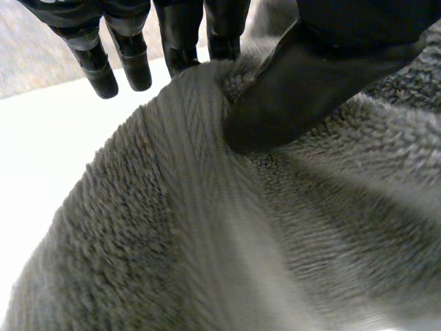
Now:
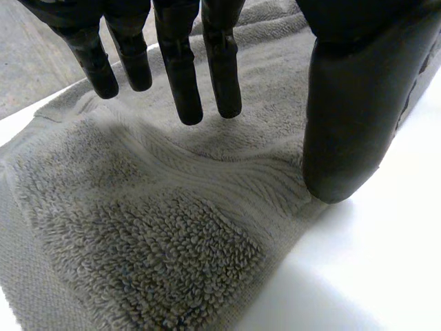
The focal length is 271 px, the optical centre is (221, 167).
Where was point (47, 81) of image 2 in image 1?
[70, 68]
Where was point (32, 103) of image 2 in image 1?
[50, 86]
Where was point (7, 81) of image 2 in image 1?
[31, 60]
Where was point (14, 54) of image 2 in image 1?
[45, 37]
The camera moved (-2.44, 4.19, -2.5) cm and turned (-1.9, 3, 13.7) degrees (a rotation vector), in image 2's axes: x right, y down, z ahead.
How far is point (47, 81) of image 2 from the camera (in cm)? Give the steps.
In image 1: (70, 68)
Lens distortion: small
Without the rotation = (70, 68) rotated by (1.9, -3, -13.7) degrees = (28, 97)
Disparity in x = 28 − 47 = -19 px
Pixels from centre = 28 − 221 = -193 px
Depth = (focal length × move right − pixels from centre × move ahead) ÷ disparity = (271 × (-2.44) − (-193) × (-2.5)) ÷ (-19) = (-661.24 − 482.5) ÷ (-19) = -1143.74 ÷ (-19) = 60.2 cm
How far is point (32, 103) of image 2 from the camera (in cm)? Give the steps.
In image 1: (50, 86)
Lens distortion: small
Without the rotation = (50, 86) rotated by (1.9, -3, -13.7) degrees = (12, 120)
Disparity in x = 12 − 32 = -20 px
Pixels from centre = 12 − 221 = -209 px
Depth = (focal length × move right − pixels from centre × move ahead) ÷ disparity = (271 × (-2.44) − (-209) × (-2.5)) ÷ (-20) = (-661.24 − 522.5) ÷ (-20) = -1183.74 ÷ (-20) = 59.2 cm
